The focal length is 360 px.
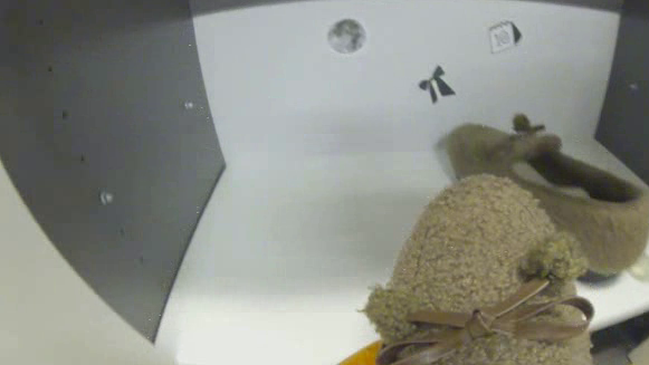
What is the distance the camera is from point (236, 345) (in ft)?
0.792

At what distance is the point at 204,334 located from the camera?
0.249 m

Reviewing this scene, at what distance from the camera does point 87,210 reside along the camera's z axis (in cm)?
18.8

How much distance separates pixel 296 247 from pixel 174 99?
0.641 feet

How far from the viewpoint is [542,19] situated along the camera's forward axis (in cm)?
31.1

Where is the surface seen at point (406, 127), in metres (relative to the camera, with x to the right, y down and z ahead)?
(0.096, -0.074, 0.410)

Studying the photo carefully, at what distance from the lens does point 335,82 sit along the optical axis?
375 millimetres

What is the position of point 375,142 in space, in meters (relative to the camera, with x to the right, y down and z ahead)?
(0.061, -0.055, 0.423)

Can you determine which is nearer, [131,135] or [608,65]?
[131,135]

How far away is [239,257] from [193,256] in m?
0.048

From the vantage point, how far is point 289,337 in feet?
0.801

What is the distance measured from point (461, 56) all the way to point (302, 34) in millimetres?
177

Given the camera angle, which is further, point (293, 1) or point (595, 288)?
point (293, 1)

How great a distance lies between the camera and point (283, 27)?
0.337 metres

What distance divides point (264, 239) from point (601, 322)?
30.9 centimetres

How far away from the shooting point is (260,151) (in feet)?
1.416
